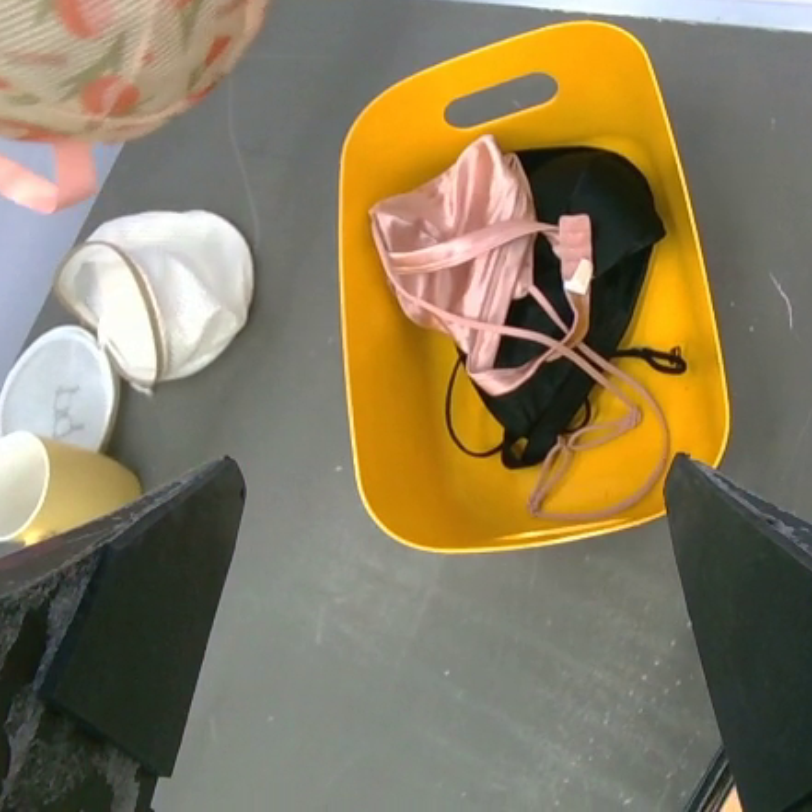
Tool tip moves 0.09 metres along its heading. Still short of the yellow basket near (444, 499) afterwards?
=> Yes.
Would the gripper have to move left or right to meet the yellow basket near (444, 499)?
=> Left.
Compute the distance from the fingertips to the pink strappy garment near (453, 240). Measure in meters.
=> 0.330 metres.
